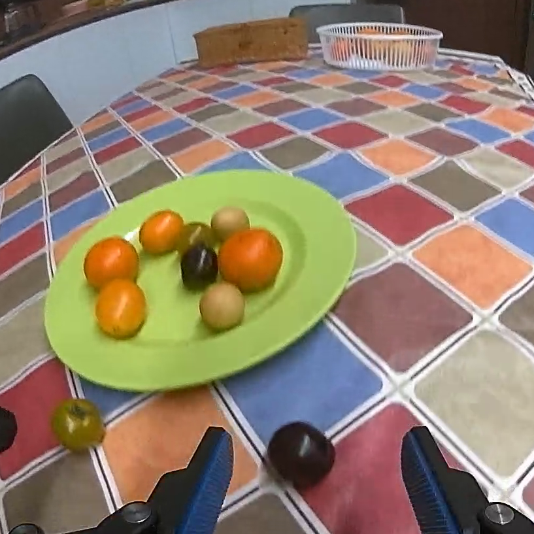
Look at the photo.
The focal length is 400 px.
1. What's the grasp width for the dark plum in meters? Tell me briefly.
The dark plum: about 0.03 meters.
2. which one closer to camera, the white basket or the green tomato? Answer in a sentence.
That's the green tomato.
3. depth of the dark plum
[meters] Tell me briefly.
0.16 meters or so.
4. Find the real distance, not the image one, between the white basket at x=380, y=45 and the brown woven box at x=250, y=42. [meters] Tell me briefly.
Close to 0.33 meters.
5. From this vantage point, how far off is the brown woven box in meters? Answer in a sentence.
I'd say 0.73 meters.
